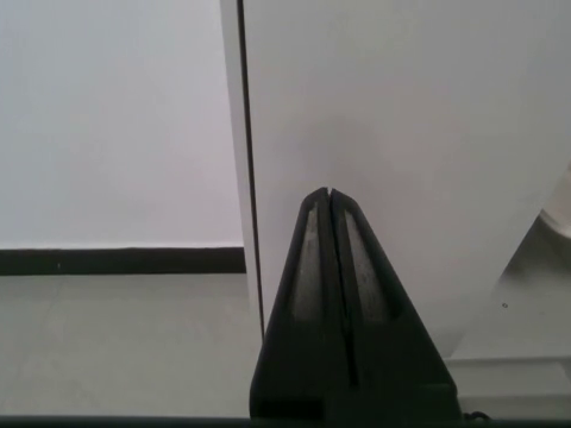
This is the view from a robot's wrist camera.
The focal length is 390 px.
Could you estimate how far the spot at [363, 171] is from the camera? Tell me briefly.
About 27.7 cm from the camera.
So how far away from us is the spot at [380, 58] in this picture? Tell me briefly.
It's about 22.4 cm away.
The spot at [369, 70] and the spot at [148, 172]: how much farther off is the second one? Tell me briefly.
Looks like 38.2 cm.
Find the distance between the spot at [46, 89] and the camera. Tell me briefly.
I'd say 52.2 cm.
